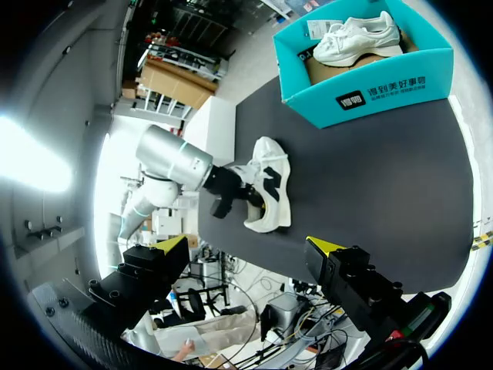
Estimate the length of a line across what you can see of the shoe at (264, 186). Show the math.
Real span ≈ 25.2 cm
Edges: (255, 145), (275, 229)
Span in pixels = √((275 − 255)² + (229 − 145)²) = 86 px
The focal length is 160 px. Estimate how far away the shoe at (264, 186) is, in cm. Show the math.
Depth = focal length × real span ÷ span in pixels = 160 × 25.2 ÷ 86 = 46.9 cm
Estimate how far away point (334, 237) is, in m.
0.33
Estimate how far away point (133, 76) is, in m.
3.14
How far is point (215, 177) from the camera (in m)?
0.37
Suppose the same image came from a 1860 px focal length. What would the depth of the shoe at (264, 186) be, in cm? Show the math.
Depth = focal length × real span ÷ span in pixels = 1860 × 25.2 ÷ 86 = 545.0 cm
